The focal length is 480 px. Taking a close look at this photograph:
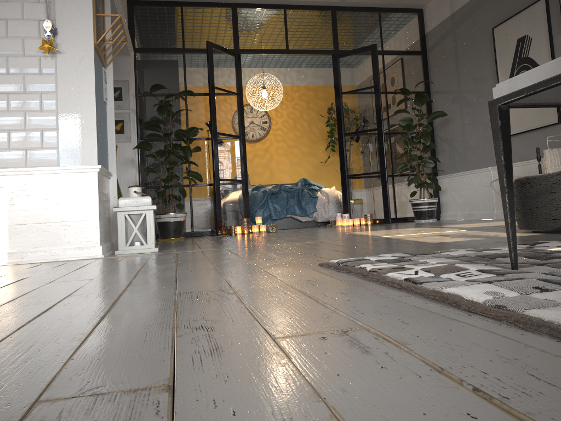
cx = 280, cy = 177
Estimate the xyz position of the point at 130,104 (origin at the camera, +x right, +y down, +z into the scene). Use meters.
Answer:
(-1.80, -0.87, 5.81)

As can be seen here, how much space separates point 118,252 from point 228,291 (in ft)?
7.21

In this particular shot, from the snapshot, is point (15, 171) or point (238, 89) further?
point (238, 89)

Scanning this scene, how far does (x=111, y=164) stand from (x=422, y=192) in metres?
4.39

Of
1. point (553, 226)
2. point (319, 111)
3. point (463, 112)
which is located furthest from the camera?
point (319, 111)

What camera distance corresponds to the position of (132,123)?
579cm

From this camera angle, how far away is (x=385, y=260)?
1.62 m

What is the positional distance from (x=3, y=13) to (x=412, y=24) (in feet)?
17.6

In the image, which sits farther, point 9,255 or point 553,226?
point 9,255

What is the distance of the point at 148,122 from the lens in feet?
18.5

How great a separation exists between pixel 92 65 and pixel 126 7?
3.17m

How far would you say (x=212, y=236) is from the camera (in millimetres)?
5729

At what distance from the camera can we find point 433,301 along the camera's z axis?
1012 mm

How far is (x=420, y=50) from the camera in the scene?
6844 millimetres

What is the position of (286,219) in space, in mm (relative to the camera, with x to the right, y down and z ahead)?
(88, 586, 6740)

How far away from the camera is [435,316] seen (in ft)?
2.83

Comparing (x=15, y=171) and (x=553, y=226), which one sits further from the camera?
(x=15, y=171)

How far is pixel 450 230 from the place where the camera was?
370 centimetres

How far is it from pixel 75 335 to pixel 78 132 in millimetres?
2473

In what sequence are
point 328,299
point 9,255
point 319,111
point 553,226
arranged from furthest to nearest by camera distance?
point 319,111 → point 9,255 → point 553,226 → point 328,299

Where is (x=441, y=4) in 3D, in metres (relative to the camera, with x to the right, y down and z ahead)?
(2.14, -2.29, 6.42)

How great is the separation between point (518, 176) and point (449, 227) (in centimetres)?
102

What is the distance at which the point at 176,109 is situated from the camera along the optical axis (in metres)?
6.07
